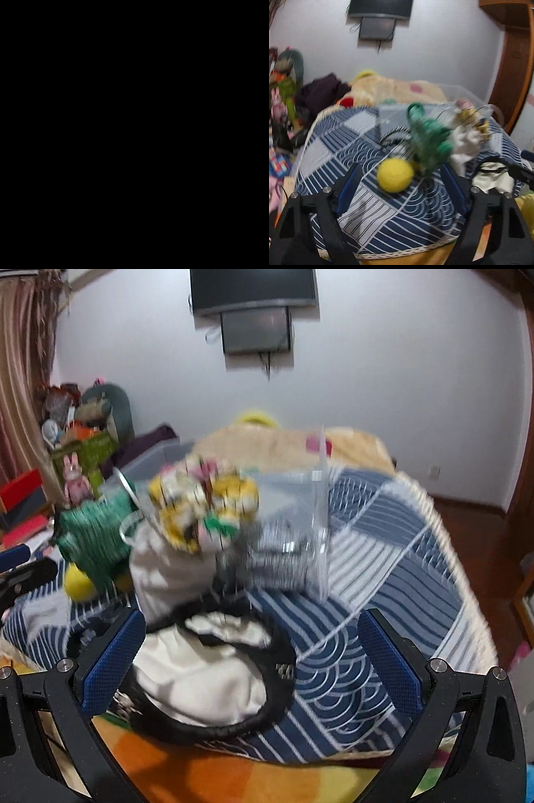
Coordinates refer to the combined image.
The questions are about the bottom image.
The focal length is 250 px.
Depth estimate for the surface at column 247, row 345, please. I'd estimate 1.142 meters.
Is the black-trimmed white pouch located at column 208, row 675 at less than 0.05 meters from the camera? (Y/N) N.
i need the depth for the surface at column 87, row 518 Somewhere near 0.166 meters.
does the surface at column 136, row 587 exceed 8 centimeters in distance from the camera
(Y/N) Y.
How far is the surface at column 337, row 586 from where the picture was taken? Somewhere near 0.203 meters.
